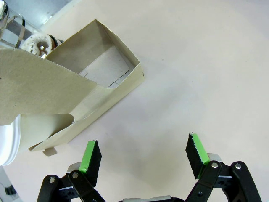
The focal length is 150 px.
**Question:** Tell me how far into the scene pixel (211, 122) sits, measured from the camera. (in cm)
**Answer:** 22 centimeters

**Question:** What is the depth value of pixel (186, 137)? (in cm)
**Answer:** 23 centimeters

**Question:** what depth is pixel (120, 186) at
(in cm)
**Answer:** 24 centimeters

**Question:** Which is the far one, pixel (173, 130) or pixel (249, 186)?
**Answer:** pixel (173, 130)

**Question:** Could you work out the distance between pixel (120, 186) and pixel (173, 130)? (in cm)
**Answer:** 13 centimeters

